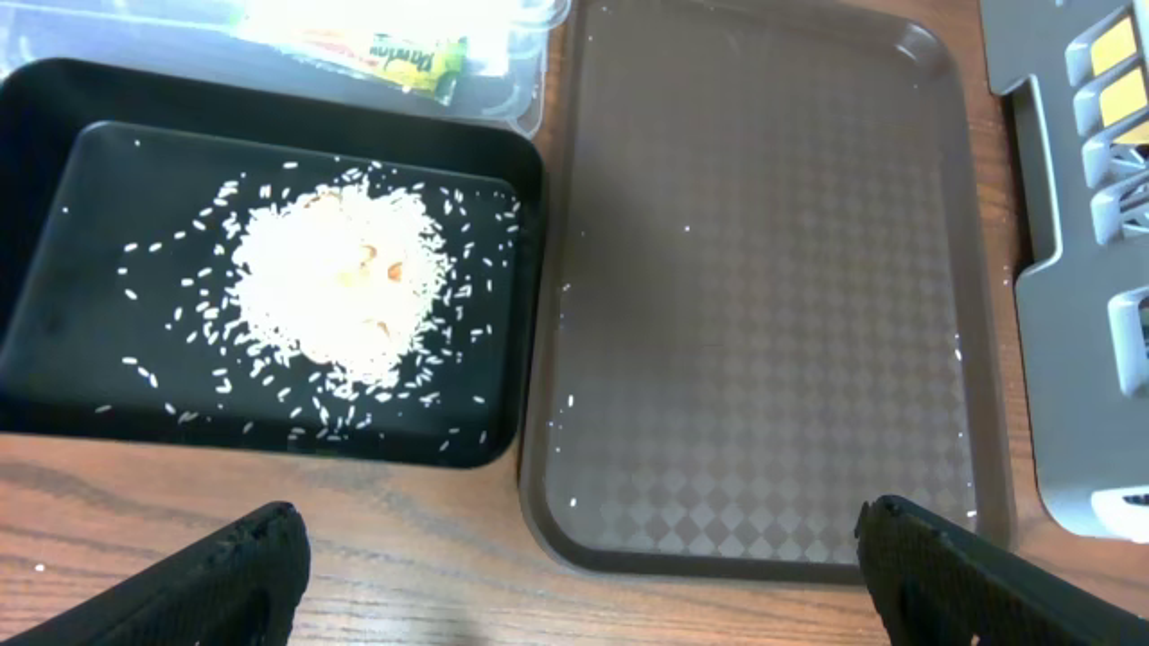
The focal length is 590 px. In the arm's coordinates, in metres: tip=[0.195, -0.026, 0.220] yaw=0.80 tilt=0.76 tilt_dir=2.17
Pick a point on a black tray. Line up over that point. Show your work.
Black tray: at (54, 180)
Going straight down, the gripper lands at: (492, 504)
Gap right in the image ≈ -0.244 m
Gap up in the image ≈ 0.164 m
Image right, in the arm's axes = (cos(yaw), sin(yaw)) = (cos(0.80), sin(0.80)) = (0.697, 0.717)
Image up, in the arm's axes = (-sin(yaw), cos(yaw)) = (-0.717, 0.697)
Move = gap right × image right + gap up × image up = -0.244 × (0.697, 0.717) + 0.164 × (-0.717, 0.697) = (-0.288, -0.061) m
New position = tip + move = (0.195, -0.026) + (-0.288, -0.061) = (-0.093, -0.087) m
Distance to move = √((-0.288)² + (-0.061)²) = 0.294 m
Lined up before the move (within 0.02 m)? 0.294 ≥ 0.02, so no
